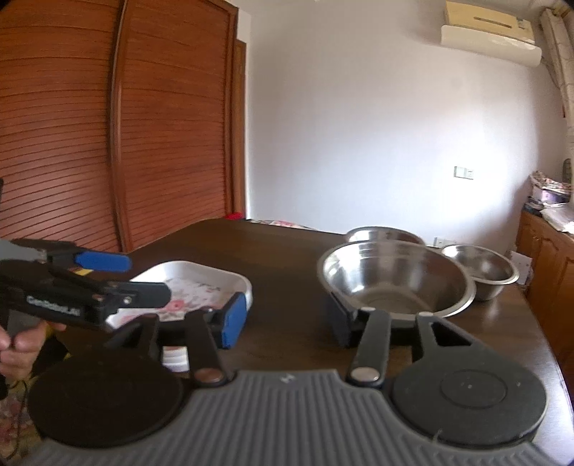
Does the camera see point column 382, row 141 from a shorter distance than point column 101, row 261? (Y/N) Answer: N
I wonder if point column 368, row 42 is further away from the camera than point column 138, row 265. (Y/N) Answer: Y
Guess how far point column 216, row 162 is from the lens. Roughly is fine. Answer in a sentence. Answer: Point column 216, row 162 appears at a camera distance of 1.3 metres.
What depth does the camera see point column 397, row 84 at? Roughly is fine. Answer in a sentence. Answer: The depth of point column 397, row 84 is 1.7 metres.
